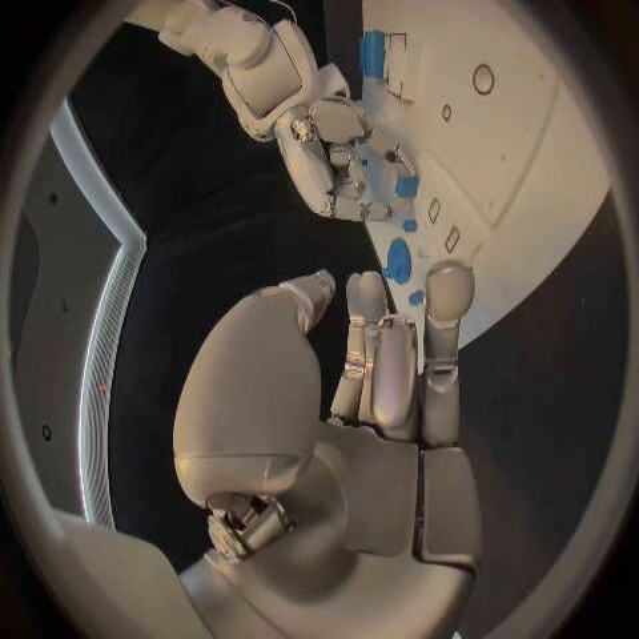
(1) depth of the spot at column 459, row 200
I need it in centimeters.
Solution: Around 12.8 cm.
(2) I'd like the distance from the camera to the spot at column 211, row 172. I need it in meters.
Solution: It's about 0.793 m away.
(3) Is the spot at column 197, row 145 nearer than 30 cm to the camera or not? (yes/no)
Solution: no
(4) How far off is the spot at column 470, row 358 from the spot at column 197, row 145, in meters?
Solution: I'd say 1.229 m.
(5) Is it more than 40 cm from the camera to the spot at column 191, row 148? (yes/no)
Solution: yes
